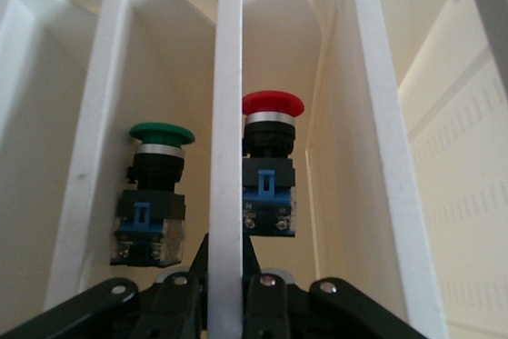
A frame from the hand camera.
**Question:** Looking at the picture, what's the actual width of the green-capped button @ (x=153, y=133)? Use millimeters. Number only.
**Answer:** 13

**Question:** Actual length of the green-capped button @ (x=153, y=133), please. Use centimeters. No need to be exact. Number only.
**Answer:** 4

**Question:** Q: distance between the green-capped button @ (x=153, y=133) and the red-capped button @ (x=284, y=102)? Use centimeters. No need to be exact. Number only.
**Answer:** 8

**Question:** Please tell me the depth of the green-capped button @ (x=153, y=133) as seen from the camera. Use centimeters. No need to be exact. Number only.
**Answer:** 20

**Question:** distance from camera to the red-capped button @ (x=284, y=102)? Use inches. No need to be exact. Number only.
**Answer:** 8

